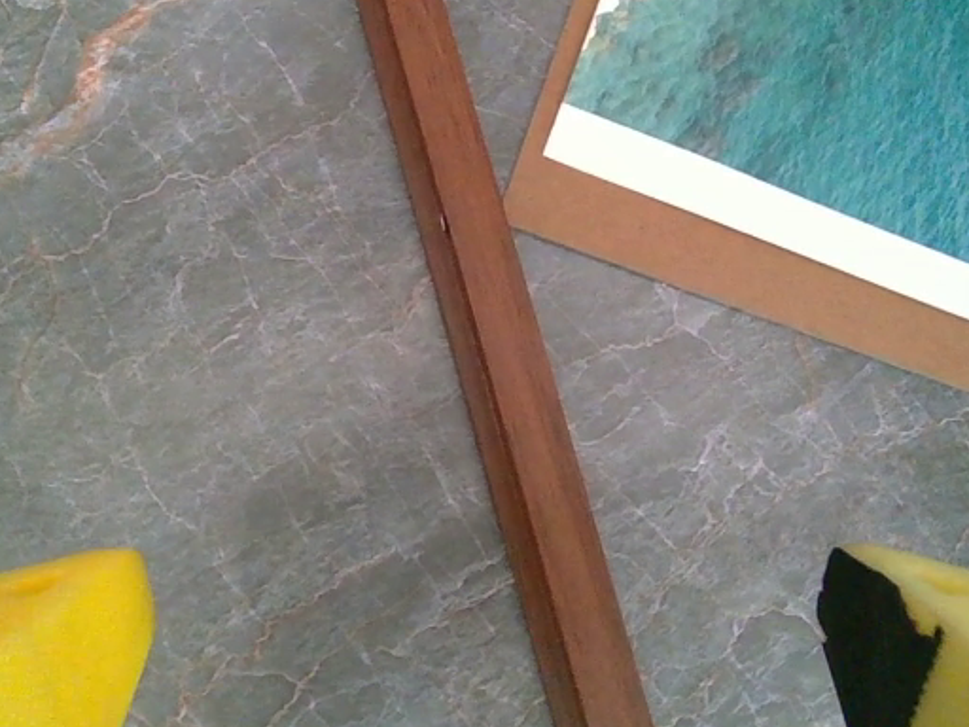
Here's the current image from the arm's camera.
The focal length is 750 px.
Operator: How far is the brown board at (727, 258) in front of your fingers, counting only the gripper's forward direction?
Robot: Ignoring sideways offset, the brown board at (727, 258) is ahead of the fingertips along the gripper's pointing direction by 12.3 cm.
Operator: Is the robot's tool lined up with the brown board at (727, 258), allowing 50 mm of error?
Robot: No.
